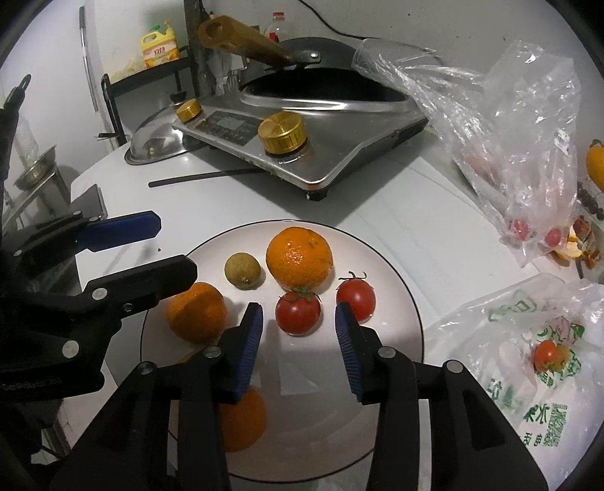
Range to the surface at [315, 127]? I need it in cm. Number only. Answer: 19.9
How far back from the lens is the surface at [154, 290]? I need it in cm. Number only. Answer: 8.3
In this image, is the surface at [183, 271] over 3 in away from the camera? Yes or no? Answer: Yes
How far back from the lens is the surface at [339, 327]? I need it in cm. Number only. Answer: 10.8
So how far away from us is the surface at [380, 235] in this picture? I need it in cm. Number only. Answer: 21.2
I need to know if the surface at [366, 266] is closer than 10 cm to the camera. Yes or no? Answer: No
